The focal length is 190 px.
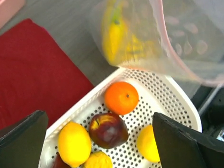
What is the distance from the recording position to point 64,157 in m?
0.35

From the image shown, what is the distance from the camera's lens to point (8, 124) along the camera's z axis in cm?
35.3

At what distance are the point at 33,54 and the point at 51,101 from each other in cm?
10.9

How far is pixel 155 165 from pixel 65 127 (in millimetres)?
227

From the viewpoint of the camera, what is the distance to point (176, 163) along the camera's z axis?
102 mm

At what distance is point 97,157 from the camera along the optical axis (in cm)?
36.9

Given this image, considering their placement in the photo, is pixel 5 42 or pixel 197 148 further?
pixel 5 42

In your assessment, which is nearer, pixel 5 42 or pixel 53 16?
pixel 5 42

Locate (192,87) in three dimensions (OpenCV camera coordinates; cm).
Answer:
(22.8, 1.1, 53.9)

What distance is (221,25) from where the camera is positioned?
641 mm

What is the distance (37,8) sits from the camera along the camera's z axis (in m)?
0.46

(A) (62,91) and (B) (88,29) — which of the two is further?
(B) (88,29)

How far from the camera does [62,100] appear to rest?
0.39 metres

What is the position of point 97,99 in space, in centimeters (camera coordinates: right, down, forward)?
(-3.5, 3.7, 43.5)

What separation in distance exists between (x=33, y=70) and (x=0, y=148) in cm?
33.5

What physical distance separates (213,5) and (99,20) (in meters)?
0.40

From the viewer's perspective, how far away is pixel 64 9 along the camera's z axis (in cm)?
47.8
